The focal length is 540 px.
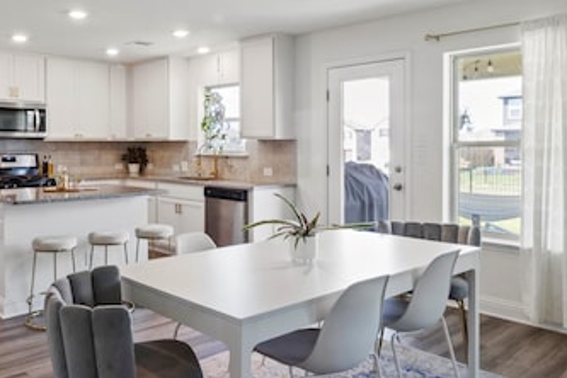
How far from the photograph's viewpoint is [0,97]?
5777 millimetres

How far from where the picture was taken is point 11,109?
5.78 m

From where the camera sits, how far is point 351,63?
17.1 ft

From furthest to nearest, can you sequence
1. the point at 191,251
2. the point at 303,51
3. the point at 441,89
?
the point at 303,51, the point at 441,89, the point at 191,251

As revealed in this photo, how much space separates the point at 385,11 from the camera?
4.71 m

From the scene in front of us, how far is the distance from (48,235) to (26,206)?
31cm

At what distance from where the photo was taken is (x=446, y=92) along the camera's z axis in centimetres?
470

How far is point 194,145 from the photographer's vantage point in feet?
22.7

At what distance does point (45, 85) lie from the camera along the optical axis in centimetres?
618

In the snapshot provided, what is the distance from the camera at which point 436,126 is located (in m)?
4.73

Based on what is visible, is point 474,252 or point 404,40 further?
point 404,40

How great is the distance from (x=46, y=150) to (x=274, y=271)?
5.22 metres

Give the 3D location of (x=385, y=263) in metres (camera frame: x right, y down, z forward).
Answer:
(0.46, 0.35, 2.67)

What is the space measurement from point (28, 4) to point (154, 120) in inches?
115

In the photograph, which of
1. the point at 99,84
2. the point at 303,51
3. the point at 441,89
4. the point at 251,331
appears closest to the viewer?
the point at 251,331

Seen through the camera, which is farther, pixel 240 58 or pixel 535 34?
pixel 240 58

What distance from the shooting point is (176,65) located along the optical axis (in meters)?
6.63

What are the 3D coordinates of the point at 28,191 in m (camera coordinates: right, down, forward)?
(-2.15, 0.02, 4.22)

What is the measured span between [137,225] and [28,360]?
1.82 metres

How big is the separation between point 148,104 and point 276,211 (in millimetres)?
2402

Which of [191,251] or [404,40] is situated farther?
[404,40]

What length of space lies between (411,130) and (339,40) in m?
1.16

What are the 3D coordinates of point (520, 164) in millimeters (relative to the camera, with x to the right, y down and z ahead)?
(1737, -188, 4428)
